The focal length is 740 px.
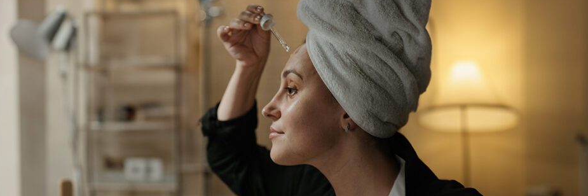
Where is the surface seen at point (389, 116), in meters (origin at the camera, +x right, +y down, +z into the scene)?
(0.13, 0.03, 1.01)

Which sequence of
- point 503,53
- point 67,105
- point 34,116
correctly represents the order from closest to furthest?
point 34,116
point 67,105
point 503,53

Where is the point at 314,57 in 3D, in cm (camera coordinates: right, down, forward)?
(3, -5, 100)

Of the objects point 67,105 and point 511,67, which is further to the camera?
point 511,67

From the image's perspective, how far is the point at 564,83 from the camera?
461 centimetres

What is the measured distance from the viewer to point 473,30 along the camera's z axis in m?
4.65

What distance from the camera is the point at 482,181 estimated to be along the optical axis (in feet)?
15.4

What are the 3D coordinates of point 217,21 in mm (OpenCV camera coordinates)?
(-451, -453, 4389)

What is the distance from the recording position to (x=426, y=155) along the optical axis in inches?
183

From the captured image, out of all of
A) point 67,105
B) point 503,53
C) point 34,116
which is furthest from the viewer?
point 503,53

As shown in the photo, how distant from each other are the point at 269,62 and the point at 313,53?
2748mm

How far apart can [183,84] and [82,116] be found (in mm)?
697

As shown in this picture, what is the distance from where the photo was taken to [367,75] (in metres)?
0.98

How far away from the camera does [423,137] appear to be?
4644 mm

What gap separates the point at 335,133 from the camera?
1054 mm

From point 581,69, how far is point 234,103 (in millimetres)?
3819

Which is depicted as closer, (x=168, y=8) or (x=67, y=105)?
(x=67, y=105)

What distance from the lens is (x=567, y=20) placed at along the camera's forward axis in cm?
456

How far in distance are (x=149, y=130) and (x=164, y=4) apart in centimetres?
85

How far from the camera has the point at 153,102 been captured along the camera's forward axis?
16.5 feet

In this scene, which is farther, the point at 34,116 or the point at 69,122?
the point at 69,122

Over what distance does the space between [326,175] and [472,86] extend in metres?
3.39

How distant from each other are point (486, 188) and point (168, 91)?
218 centimetres
